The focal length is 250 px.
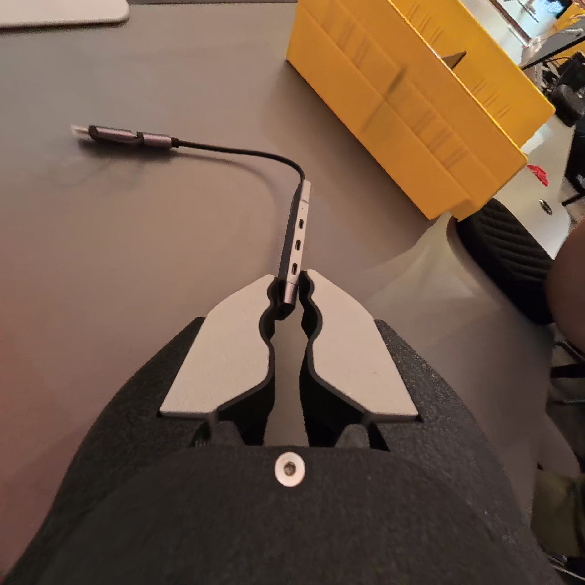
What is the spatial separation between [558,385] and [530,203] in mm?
1729

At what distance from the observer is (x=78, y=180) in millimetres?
165

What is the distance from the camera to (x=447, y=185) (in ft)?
0.88

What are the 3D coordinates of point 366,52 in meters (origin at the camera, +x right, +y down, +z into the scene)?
(0.072, -0.236, 0.246)

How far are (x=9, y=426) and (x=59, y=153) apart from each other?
16.3cm

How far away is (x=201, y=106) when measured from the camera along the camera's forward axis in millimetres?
228

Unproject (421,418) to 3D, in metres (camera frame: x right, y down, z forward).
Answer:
(0.032, 0.031, 0.063)

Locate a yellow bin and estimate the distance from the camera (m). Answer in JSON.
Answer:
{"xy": [415, 99], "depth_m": 0.243}

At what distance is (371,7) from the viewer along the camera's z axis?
8.76 inches

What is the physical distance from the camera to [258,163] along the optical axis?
9.16 inches

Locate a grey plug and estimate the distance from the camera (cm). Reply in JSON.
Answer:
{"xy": [122, 135], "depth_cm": 17.4}

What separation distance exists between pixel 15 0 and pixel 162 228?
206 mm

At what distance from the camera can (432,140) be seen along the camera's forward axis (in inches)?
9.95

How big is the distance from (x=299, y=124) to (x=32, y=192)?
238 millimetres

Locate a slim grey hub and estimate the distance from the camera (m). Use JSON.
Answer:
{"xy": [294, 239], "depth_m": 0.143}

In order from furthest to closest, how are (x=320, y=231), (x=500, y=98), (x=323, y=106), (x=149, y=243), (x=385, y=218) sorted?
(x=500, y=98)
(x=323, y=106)
(x=385, y=218)
(x=320, y=231)
(x=149, y=243)

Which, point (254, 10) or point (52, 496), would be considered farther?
point (254, 10)

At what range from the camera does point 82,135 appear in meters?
0.18

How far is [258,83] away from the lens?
27.1 cm
